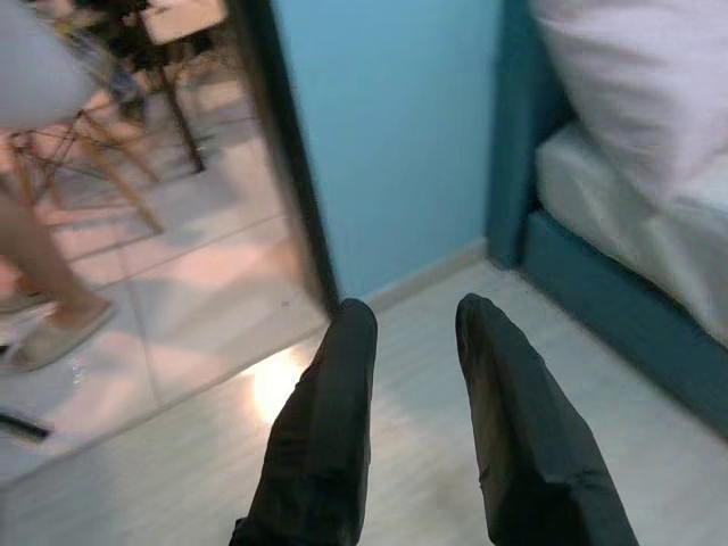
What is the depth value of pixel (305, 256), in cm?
approximately 102.0 cm
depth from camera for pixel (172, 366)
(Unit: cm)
approximately 109.4 cm
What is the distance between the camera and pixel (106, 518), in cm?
approximately 86.1 cm
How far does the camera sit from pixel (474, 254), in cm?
approximately 117.9 cm
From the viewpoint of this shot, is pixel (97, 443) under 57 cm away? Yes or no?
no
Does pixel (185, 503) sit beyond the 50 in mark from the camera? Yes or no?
no
